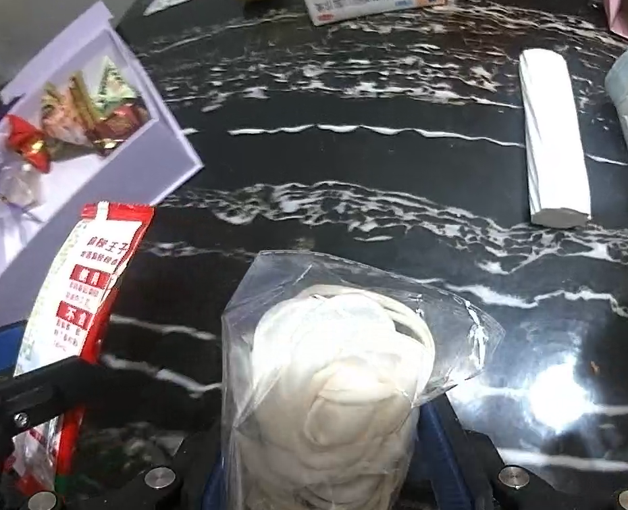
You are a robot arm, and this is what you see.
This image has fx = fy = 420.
### I'd like to know the distance between point x=110, y=266 and the white roll at x=556, y=148. Round it. Reply in plain English.
That's roughly 0.22 meters.

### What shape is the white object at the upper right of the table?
Long and roughly cylindrical

### Point x=110, y=266 is how far from the camera? Round it. Reply in plain English.
Depth: 0.15 meters.

### What's the z-distance of the white roll at x=556, y=148 from the camera? Round it. Reply in plain English.
I'd say 0.20 meters.

### Which has the larger distance to the camera, point x=580, y=291 or point x=168, y=413? Reply in plain English.
Point x=168, y=413 is the more distant one.

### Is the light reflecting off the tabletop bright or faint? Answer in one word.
Bright

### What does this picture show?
A clear plastic bag of pale, thin round pieces, a red and white packet, an open box of small wrapped items and a white stick-like object are on a black tabletop with white veins, with parts of a gripper at the bottom edge.

